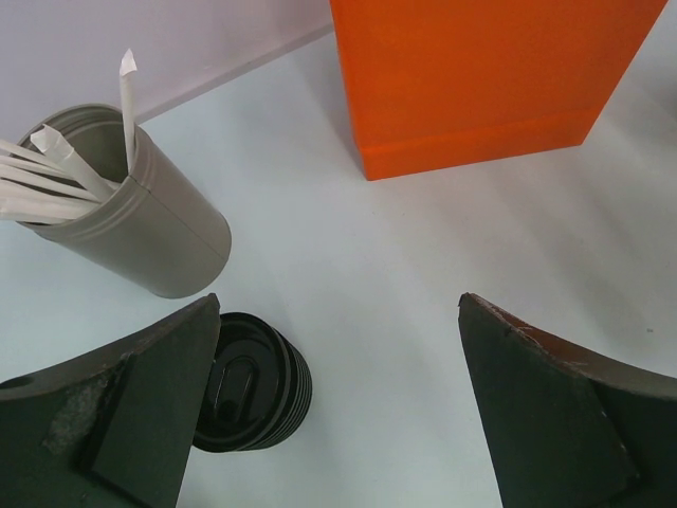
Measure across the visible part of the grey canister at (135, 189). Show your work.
Physical size ≈ 10.0 cm
Opposite edges: (98, 264), (157, 148)
Size in pixels = √((157 − 98)² + (264 − 148)²) = 130 px
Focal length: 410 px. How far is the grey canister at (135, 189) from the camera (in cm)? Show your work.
Depth = focal length × physical size ÷ size in pixels = 410 × 10.0 ÷ 130 = 31.5 cm
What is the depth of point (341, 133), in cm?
44.1
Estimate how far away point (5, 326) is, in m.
0.419
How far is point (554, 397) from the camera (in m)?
0.083
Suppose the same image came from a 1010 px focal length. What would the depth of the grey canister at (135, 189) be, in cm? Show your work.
Depth = focal length × physical size ÷ size in pixels = 1010 × 10.0 ÷ 130 = 77.7 cm
